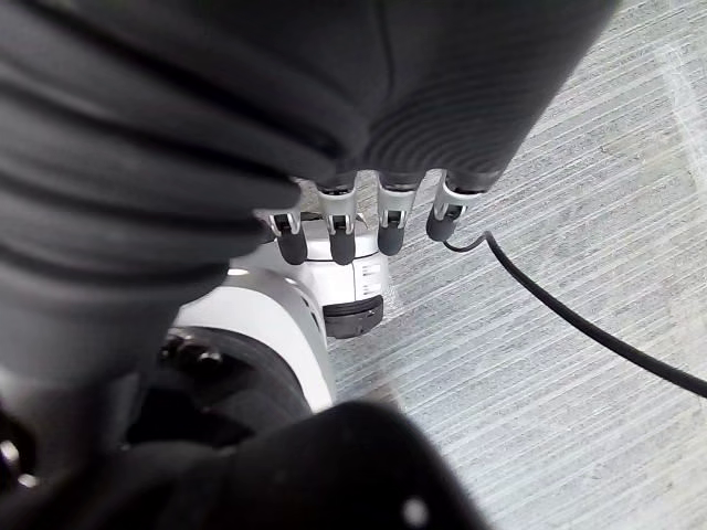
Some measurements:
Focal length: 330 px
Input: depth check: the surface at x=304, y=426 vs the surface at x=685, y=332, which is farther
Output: surface at x=685, y=332
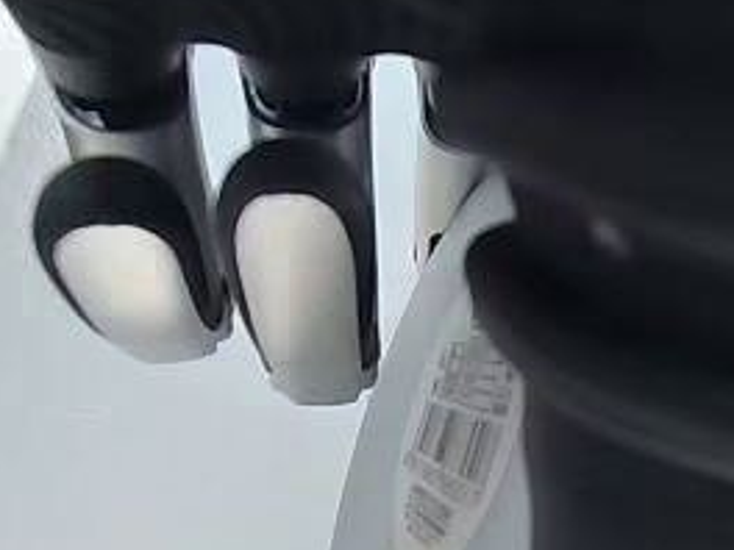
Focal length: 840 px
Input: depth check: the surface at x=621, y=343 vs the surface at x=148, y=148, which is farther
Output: surface at x=148, y=148
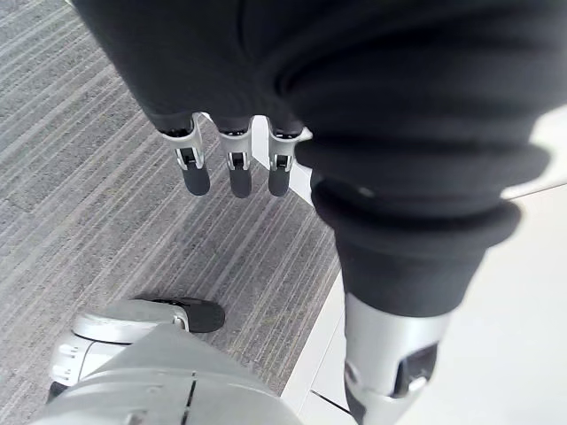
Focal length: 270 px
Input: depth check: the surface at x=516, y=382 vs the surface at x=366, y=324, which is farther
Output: surface at x=516, y=382
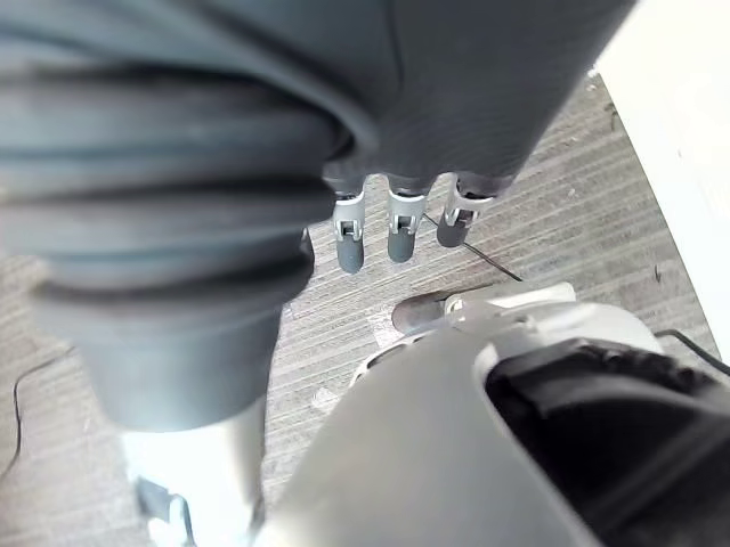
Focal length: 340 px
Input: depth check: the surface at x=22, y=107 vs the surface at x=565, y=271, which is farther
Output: surface at x=565, y=271
